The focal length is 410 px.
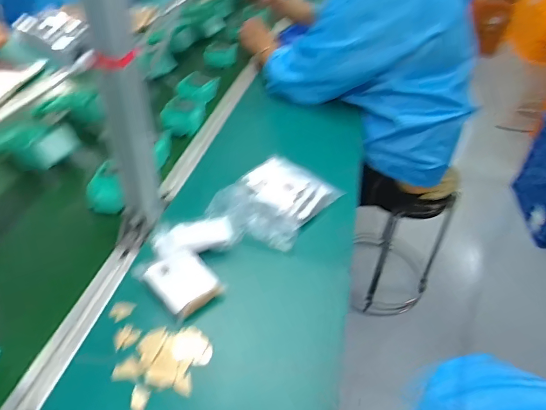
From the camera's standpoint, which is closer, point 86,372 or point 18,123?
point 86,372

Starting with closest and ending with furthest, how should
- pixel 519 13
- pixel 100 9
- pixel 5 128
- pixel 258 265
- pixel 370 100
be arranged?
1. pixel 100 9
2. pixel 258 265
3. pixel 5 128
4. pixel 370 100
5. pixel 519 13

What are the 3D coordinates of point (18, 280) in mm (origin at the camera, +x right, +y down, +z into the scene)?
(-353, 105, 576)

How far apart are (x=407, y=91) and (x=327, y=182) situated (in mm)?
314

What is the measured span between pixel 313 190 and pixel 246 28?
0.795 m

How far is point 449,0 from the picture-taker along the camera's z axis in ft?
2.902

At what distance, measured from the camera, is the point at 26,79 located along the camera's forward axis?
952 mm

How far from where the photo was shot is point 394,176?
1.066 m

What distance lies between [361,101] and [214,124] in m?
0.358

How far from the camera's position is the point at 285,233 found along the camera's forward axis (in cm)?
62.1

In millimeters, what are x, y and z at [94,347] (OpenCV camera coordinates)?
(-207, 164, 480)

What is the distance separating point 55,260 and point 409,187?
2.721 feet

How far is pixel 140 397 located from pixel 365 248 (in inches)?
48.47

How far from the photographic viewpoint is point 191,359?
480mm

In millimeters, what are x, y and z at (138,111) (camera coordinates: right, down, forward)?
(-168, -117, 520)

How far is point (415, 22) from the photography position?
894 mm

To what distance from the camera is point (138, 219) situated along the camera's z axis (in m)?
0.607

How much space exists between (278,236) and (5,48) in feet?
3.010

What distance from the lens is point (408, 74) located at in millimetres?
935

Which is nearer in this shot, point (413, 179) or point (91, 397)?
point (91, 397)

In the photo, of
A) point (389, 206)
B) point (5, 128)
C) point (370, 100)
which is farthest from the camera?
point (389, 206)

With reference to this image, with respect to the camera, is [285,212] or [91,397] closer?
[91,397]

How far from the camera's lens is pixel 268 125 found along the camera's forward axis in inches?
42.19
